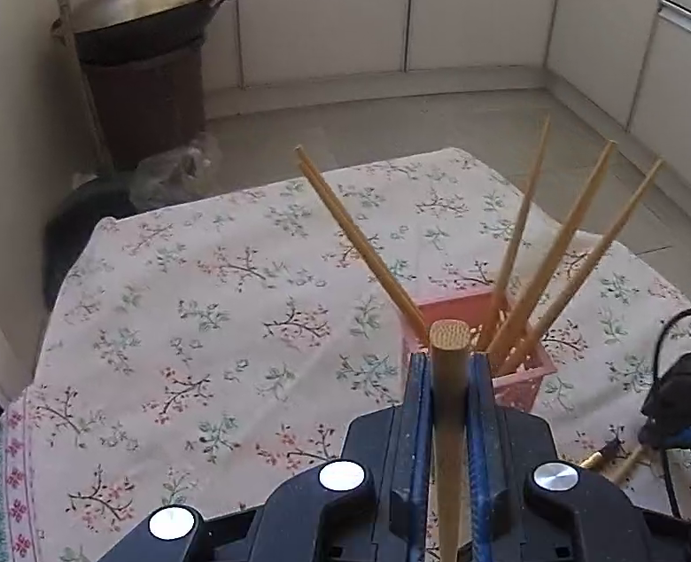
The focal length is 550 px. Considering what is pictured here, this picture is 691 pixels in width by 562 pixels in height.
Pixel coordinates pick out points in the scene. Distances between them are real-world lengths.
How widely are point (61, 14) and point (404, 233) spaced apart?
2.138 feet

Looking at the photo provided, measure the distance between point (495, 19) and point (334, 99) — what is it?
0.457m

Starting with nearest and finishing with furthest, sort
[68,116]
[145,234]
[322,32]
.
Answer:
1. [145,234]
2. [68,116]
3. [322,32]

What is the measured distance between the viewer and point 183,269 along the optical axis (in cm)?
50.2

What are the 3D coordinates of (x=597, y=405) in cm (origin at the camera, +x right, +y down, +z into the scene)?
(19.1, 10.0, 38.4)

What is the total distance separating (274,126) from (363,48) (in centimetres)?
28.2

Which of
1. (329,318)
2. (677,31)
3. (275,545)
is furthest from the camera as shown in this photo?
(677,31)

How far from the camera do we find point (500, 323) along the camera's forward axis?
34.4cm

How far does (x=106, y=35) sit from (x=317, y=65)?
575 mm

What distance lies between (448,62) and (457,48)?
4.4 cm

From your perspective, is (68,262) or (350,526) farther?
(68,262)

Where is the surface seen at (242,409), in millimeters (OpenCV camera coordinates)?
(-80, 96, 400)

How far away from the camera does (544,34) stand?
1.273 metres

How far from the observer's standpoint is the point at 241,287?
1.594ft

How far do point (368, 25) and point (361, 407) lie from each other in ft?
3.416

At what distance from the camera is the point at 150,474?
0.360m

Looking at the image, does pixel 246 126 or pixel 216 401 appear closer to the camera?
pixel 216 401

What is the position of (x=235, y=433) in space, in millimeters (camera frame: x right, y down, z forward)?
(-83, 110, 385)

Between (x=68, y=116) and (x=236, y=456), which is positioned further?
(x=68, y=116)

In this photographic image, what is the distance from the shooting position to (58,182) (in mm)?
966

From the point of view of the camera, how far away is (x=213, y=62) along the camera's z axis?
3.821 ft

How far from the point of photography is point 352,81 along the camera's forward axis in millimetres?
1283

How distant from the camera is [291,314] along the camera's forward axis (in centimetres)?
46.0
